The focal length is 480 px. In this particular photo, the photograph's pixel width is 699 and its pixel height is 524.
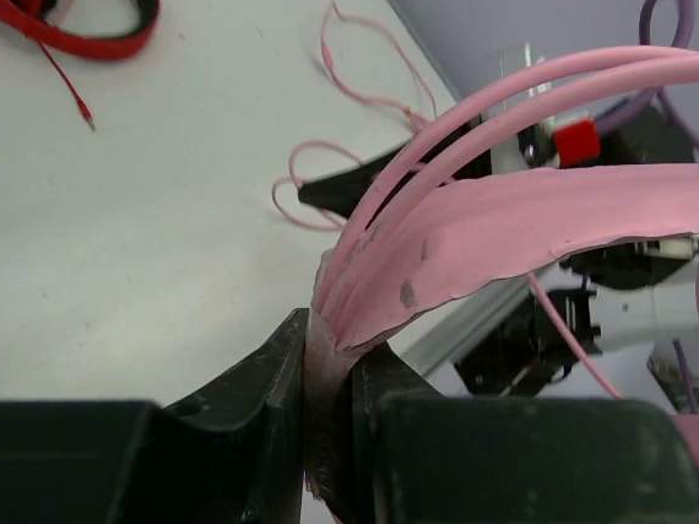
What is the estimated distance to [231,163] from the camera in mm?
559

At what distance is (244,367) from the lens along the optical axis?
98 mm

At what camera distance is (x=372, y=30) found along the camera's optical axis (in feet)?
2.462

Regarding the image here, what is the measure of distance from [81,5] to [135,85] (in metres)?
0.107

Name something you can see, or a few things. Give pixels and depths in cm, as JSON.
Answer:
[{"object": "headband", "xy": [520, 227], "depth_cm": 9.7}]

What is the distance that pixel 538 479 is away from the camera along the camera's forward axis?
3.1 centimetres

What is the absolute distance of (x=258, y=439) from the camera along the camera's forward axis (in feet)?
0.217

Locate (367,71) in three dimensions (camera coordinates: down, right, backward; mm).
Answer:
(-282, 26, -715)

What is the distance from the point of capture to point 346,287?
10.7 centimetres

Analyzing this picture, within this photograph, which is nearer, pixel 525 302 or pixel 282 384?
pixel 282 384

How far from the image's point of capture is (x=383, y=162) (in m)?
0.313

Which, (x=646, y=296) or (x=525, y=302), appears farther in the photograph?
(x=525, y=302)

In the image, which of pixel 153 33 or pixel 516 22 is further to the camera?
pixel 516 22

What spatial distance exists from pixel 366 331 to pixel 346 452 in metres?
0.027

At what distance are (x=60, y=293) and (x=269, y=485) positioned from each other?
438 millimetres

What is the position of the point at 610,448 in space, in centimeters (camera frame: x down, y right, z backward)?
(1.3, 1.7, -3.2)

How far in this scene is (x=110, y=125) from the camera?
50.7 cm

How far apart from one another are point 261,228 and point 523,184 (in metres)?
0.467
